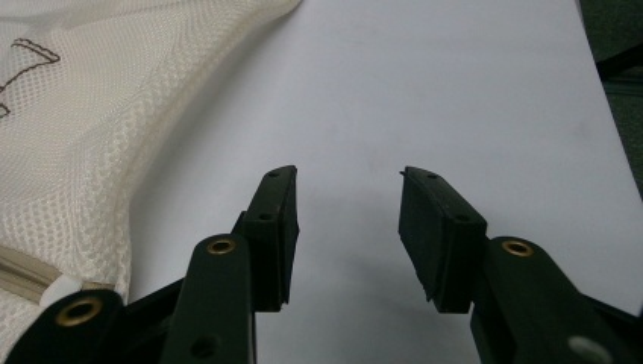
Given the surface at x=264, y=249 and the surface at x=143, y=232, the farther one from the lens is the surface at x=143, y=232.
Of the two, the surface at x=475, y=190 and the surface at x=226, y=147, the one nearest the camera is the surface at x=475, y=190.
Relative to the camera, the surface at x=404, y=314 sits at a depth of 117 millimeters.
From where the picture was taken, the surface at x=454, y=345 is about 109 millimeters away.
